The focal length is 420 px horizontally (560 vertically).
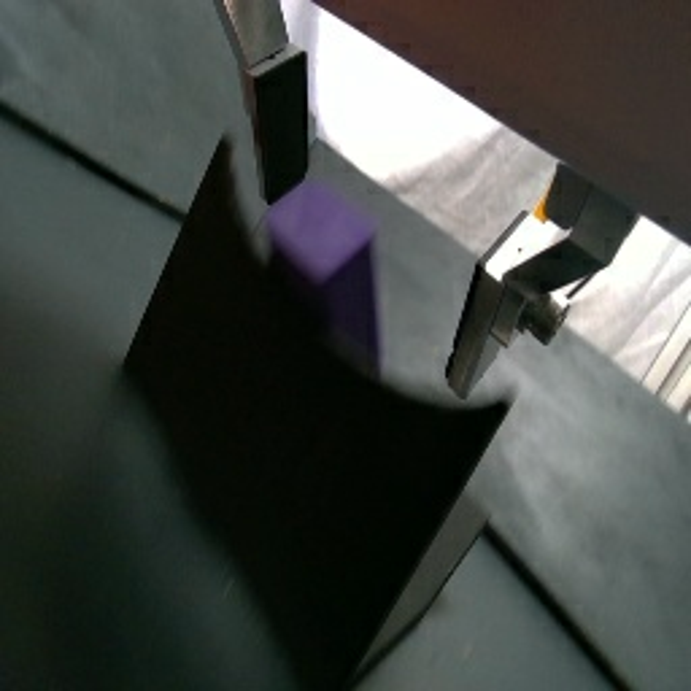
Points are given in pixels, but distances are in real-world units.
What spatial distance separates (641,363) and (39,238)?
0.55 meters

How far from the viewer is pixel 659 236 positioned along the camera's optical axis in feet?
1.55

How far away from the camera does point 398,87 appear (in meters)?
0.65

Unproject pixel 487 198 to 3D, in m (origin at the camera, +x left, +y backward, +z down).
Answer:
(-0.199, -0.560, -0.150)

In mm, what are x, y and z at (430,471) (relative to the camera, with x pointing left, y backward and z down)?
(-22, -100, 22)

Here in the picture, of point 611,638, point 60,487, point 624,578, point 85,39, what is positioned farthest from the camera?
point 85,39

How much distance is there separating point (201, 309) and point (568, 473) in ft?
0.98

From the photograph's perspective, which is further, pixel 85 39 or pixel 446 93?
pixel 446 93

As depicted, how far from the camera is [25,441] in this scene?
0.11 meters

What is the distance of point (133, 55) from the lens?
1.157 feet

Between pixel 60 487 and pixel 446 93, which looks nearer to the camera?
pixel 60 487

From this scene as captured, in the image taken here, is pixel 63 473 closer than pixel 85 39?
Yes

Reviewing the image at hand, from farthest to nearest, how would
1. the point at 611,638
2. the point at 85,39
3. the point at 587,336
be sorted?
the point at 587,336, the point at 85,39, the point at 611,638

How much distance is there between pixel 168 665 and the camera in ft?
0.29

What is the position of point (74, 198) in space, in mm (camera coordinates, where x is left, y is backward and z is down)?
(160, -254, -68)

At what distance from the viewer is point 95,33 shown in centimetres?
32.5

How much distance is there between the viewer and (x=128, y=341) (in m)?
0.17

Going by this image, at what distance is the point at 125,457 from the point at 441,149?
1.838 feet

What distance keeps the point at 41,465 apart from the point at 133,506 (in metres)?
0.02

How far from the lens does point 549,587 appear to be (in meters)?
0.28

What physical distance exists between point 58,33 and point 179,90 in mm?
105

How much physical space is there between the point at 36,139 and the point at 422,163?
18.21 inches

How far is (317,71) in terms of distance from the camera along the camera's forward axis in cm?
72.9
